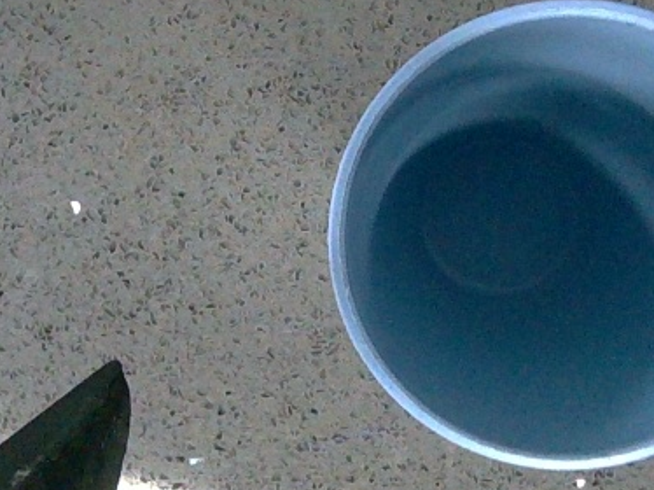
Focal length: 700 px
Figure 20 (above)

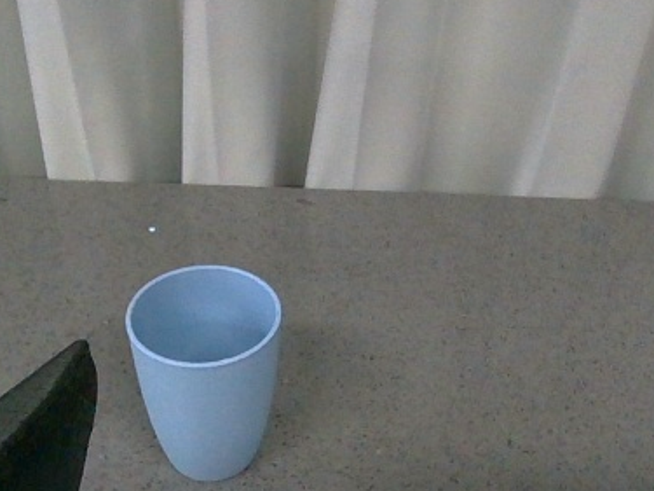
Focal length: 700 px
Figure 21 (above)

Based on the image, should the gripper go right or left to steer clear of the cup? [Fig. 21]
right
